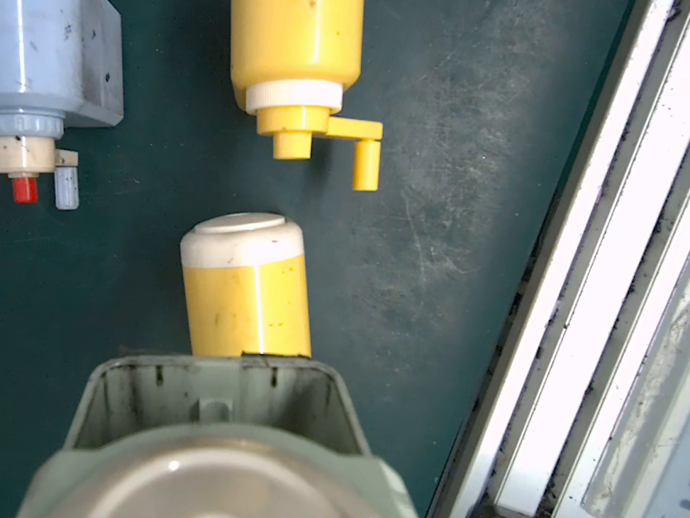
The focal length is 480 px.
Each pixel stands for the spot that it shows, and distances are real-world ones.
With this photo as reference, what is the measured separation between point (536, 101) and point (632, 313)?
111 millimetres

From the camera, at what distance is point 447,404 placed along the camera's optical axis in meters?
0.27

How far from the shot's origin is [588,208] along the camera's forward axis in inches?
10.72

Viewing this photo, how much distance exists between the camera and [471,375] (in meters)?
0.27

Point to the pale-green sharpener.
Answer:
(216,515)

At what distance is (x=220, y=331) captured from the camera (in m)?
0.16

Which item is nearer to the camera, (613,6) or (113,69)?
(113,69)

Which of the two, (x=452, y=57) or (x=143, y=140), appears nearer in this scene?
(x=143, y=140)

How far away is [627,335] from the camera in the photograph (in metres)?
0.28

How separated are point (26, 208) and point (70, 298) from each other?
0.166 ft

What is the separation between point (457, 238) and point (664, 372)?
0.12m

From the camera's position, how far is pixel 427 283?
0.26 metres

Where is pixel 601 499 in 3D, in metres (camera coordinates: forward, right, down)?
(0.289, 0.124, 0.115)

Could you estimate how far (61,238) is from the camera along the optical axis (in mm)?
223

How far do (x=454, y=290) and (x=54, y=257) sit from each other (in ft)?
0.68

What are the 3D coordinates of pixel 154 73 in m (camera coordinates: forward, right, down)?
(0.224, -0.094, -0.088)

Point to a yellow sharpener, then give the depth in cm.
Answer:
(247, 295), 16.1 cm

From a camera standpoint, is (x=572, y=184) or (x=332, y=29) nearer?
(x=332, y=29)

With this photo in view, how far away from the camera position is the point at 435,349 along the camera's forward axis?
0.878 ft
